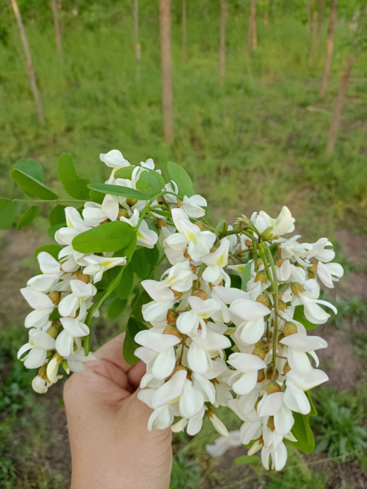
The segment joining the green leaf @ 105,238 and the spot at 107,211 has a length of 26 millimetres.
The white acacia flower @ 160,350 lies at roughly 355 millimetres from the camera.
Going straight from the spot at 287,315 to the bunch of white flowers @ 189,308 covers 64 millimetres.
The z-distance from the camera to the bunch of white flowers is 360 millimetres.
